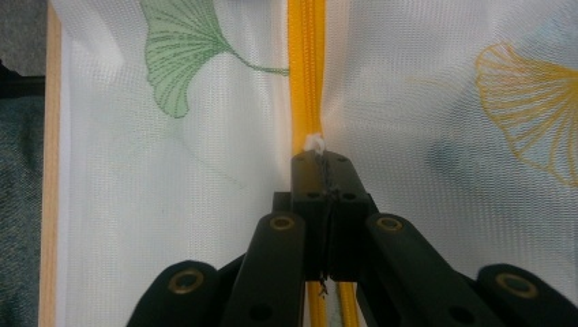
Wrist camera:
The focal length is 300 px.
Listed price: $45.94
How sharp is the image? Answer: Slightly soft and grainy
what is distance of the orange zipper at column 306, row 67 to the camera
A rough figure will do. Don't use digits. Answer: eleven centimetres
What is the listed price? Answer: $45.94
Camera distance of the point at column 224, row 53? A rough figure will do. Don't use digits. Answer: thirteen centimetres
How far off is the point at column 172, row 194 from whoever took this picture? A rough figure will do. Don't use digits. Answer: thirteen centimetres
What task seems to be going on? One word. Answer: Zipping
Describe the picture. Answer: A black gripper holds the zipper of a white mesh item decorated with green and yellow fan-shaped leaves.
